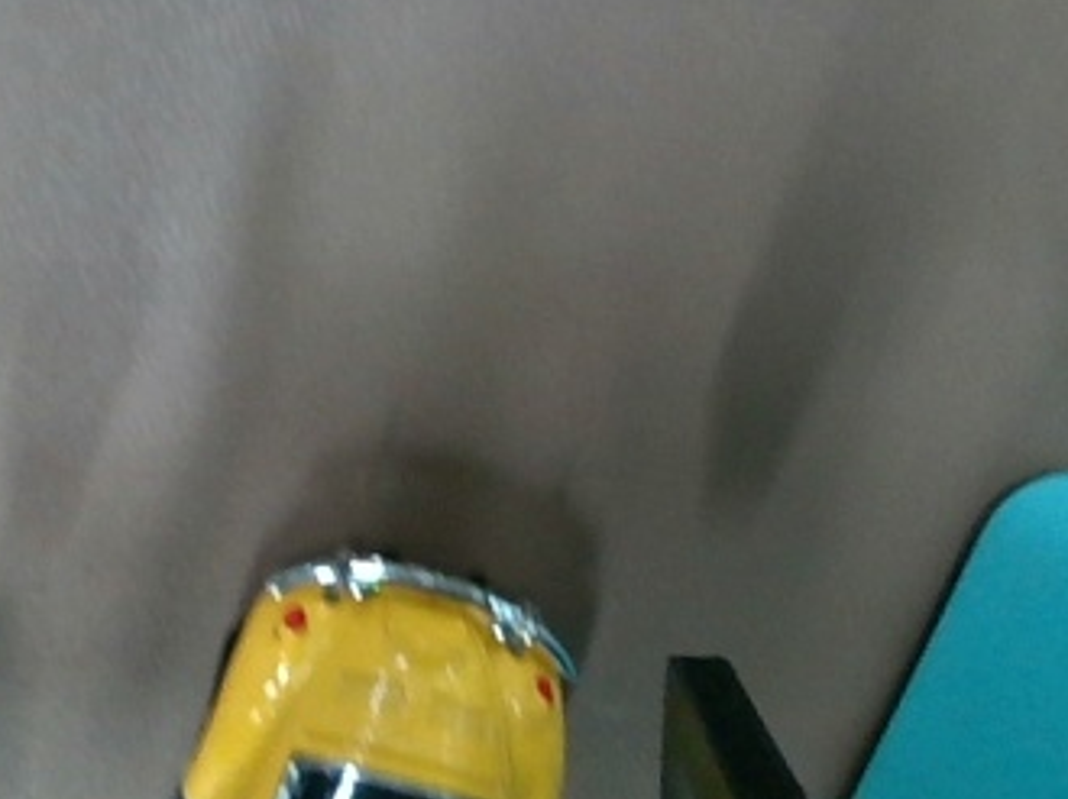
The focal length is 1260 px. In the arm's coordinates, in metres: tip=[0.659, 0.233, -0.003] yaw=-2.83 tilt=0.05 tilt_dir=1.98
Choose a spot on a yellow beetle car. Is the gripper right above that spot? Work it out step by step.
Yellow beetle car: at (373, 784)
Where the gripper would land: (300, 688)
Gap right in the image ≈ 0.010 m
Gap up in the image ≈ 0.001 m
Image right, in the arm's axes = (cos(yaw), sin(yaw)) = (cos(-2.83), sin(-2.83)) = (-0.952, -0.307)
Image up, in the arm's axes = (-sin(yaw), cos(yaw)) = (0.307, -0.952)
Move = gap right × image right + gap up × image up = 0.010 × (-0.952, -0.307) + 0.001 × (0.307, -0.952) = (-0.009, -0.004) m
New position = tip + move = (0.659, 0.233) + (-0.009, -0.004) = (0.650, 0.229) m
Distance to move = √((-0.009)² + (-0.004)²) = 0.010 m
Lined up (within 0.02 m)? 0.010 < 0.02, so yes
